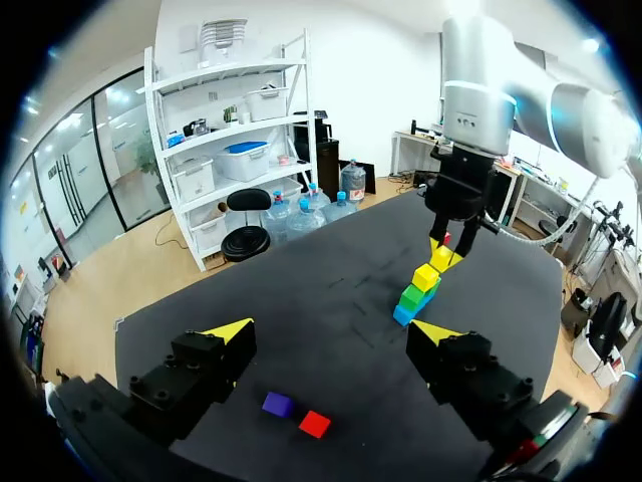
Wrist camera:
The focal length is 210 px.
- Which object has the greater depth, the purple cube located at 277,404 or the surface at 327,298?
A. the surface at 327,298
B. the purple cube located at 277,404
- A
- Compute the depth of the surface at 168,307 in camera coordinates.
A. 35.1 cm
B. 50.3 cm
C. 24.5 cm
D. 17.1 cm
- A
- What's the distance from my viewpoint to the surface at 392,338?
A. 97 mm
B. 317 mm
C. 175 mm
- B
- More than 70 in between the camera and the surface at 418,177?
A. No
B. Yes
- B
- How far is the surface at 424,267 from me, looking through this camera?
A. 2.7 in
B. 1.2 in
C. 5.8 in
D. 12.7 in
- D
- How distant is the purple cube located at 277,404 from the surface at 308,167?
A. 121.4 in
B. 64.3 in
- B
